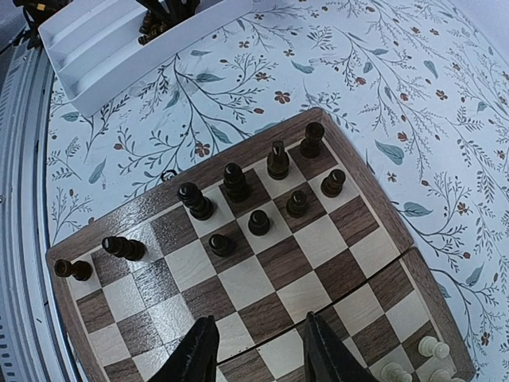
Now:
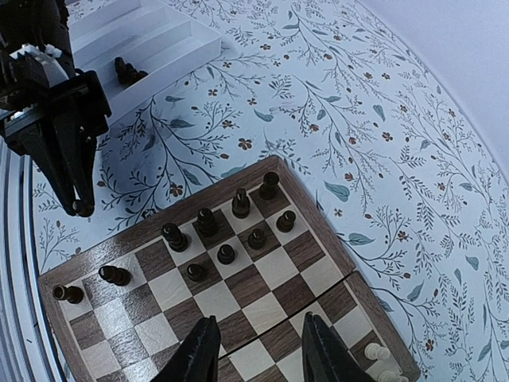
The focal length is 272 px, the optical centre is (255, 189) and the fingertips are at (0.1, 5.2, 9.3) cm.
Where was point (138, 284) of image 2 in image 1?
[153, 259]
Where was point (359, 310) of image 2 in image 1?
[416, 296]
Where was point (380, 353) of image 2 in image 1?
[439, 350]
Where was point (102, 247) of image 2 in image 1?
[115, 216]
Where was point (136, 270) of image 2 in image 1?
[151, 242]
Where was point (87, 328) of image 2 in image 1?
[94, 309]
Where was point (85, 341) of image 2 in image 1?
[92, 323]
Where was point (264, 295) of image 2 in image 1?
[304, 275]
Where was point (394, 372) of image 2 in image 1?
[448, 371]
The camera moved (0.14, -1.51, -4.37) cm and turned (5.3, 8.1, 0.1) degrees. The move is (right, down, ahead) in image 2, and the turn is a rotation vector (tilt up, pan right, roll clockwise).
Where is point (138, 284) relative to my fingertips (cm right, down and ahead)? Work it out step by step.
Match in image 1: (153, 259)
Lens distortion: too large to triangulate
Depth ~ 21.5 cm
Right of the camera ~ -10.4 cm
Down from the camera ~ 8.5 cm
Offset = (right, down, depth) - fingertips = (-10.4, 8.5, 21.5) - (0.1, 5.2, 9.3) = (-10.5, 3.3, 12.2) cm
If I closed now, would that point be between the fingertips? no
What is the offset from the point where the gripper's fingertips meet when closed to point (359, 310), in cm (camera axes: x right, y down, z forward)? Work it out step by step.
Match in image 1: (416, 296)
Lens distortion: too large to triangulate
Depth ~ 22.2 cm
Right of the camera ~ 9.6 cm
Down from the camera ~ 11.3 cm
Offset = (right, down, depth) - fingertips = (9.6, 11.3, 22.2) - (0.1, 5.2, 9.3) = (9.5, 6.1, 12.9) cm
If I closed now, would that point be between the fingertips? no
